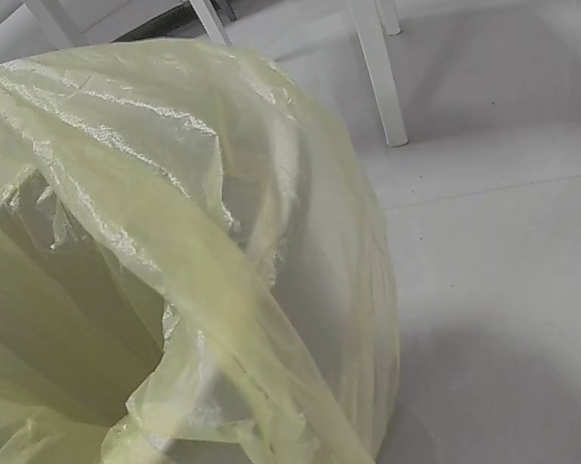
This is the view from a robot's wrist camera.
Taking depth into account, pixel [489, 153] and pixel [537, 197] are 8.6 centimetres apart.
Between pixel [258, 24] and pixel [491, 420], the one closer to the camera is pixel [491, 420].
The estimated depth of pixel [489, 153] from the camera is 41.5 centimetres.
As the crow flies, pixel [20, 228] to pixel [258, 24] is 105.9 centimetres.
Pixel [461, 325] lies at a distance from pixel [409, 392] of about 7.2 centimetres.
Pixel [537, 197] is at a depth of 35.1 centimetres.
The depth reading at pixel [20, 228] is 20.0 centimetres.
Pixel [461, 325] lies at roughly 29.6 centimetres from the camera.
